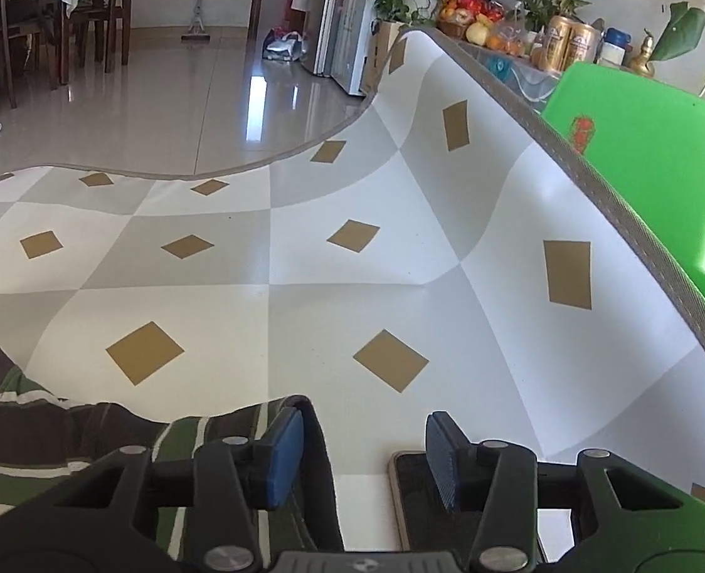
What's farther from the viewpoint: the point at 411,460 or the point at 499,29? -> the point at 499,29
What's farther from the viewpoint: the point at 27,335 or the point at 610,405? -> the point at 27,335
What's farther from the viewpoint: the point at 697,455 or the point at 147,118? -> the point at 147,118
